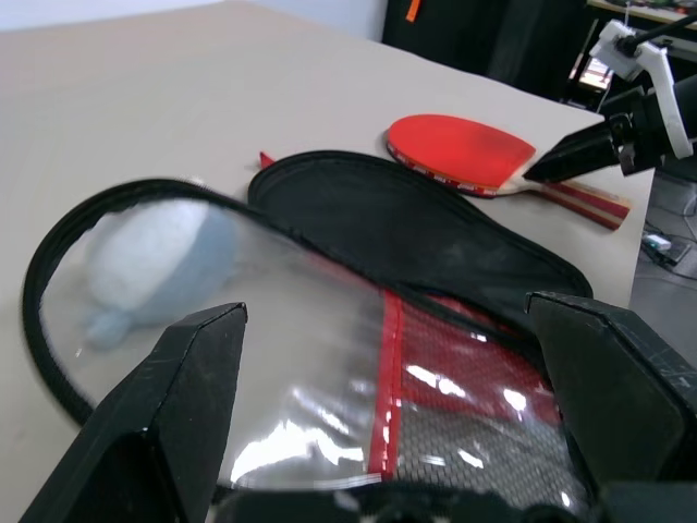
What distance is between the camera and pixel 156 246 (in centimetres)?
20.0

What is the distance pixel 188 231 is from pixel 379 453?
13.4 centimetres

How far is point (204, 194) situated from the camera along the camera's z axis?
226 mm

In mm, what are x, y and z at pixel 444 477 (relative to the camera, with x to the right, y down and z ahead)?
(40, 90, 179)

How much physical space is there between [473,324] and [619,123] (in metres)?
0.200

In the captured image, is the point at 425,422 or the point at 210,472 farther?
the point at 425,422

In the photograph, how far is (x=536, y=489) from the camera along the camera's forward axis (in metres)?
0.192

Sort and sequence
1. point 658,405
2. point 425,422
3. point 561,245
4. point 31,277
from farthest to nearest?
1. point 561,245
2. point 425,422
3. point 31,277
4. point 658,405

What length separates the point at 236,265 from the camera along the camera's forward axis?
26.6cm

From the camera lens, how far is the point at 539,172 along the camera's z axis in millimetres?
388

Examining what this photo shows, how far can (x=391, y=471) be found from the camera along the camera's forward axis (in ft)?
0.555

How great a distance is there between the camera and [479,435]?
20.2cm

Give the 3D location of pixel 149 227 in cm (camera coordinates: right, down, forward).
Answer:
(-9.4, -1.7, 20.1)

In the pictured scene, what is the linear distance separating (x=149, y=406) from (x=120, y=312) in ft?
0.534

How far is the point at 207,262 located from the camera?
0.713 ft

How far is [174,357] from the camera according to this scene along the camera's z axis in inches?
2.75

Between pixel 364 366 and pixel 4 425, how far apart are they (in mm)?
165

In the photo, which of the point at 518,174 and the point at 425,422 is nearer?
the point at 425,422

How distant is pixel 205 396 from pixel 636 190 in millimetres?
500

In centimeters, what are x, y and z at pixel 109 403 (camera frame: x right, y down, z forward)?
(-3.5, 2.0, 6.1)

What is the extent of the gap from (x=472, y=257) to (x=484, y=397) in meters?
0.116

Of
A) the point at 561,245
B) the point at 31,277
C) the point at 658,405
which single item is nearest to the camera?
the point at 658,405
